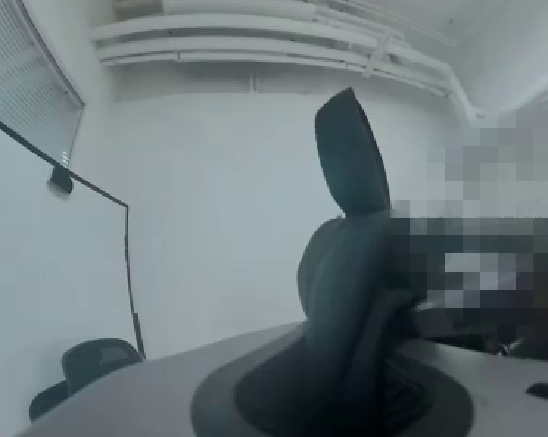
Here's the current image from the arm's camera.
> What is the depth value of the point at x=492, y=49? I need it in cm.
102cm
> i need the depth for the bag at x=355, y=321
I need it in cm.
8cm
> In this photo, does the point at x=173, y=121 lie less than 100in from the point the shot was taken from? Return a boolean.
true
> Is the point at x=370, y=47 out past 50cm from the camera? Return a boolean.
true
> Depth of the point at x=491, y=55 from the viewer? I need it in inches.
42in
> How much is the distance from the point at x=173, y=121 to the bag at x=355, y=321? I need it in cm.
183cm
